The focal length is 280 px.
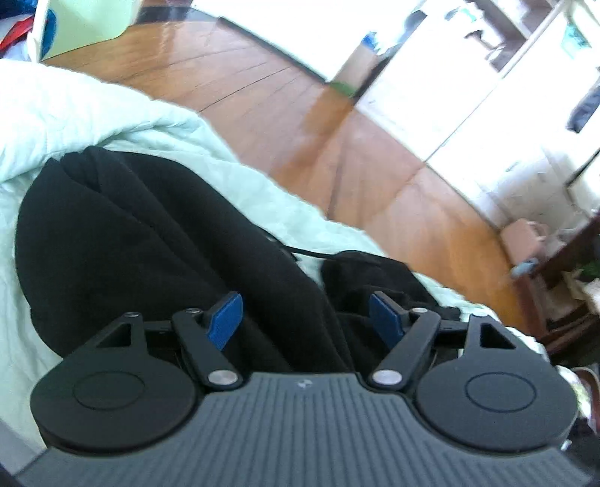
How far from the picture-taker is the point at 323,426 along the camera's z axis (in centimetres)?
5.0

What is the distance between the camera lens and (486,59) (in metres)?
0.91

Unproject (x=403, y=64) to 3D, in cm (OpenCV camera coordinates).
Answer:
(44.5, -83.1, 99.5)

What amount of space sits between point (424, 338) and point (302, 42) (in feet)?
4.96

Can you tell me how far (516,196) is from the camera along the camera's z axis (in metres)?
1.20

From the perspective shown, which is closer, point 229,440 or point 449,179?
point 229,440

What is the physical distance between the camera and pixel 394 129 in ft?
3.98

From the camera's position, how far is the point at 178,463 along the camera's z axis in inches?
1.50

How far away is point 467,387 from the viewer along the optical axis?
54mm

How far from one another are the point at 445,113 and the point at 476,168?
329 millimetres

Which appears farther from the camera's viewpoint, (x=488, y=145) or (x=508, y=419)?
(x=488, y=145)

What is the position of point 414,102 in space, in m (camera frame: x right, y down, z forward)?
(0.513, -0.684, 1.094)

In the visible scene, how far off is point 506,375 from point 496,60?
1569 mm

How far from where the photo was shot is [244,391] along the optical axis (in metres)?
0.06

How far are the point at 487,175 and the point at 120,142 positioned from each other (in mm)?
1507

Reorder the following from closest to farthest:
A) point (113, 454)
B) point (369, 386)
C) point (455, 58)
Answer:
point (113, 454)
point (369, 386)
point (455, 58)

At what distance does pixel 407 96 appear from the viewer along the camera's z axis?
1089 mm
